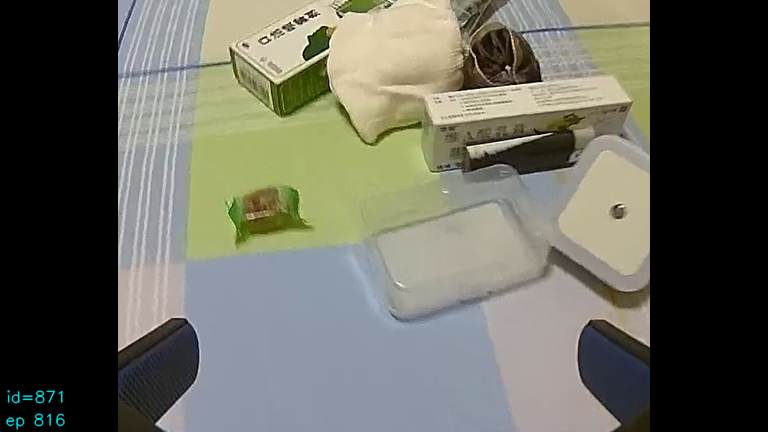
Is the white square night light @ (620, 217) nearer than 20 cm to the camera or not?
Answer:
no
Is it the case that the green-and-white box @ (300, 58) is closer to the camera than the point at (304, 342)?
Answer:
no
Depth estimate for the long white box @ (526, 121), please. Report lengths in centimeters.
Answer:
32.2
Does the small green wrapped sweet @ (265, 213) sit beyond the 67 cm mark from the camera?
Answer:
no
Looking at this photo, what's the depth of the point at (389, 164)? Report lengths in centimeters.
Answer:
34.4
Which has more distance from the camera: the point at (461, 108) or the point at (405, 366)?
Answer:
point at (461, 108)
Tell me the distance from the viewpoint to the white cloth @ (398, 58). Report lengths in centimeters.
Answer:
34.0
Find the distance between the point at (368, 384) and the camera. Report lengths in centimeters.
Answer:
26.1
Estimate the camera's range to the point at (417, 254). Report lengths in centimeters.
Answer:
30.5
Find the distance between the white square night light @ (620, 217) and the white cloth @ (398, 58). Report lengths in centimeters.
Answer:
15.9
